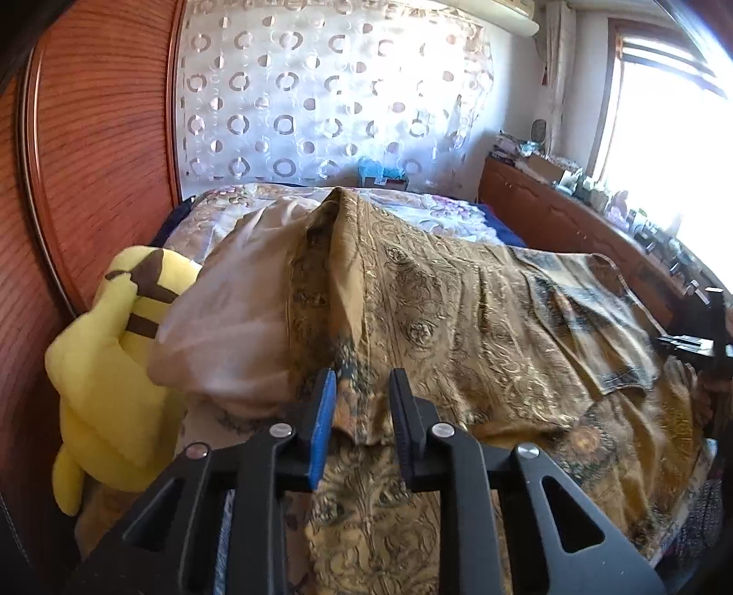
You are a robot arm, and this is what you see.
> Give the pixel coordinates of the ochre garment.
x=458, y=321
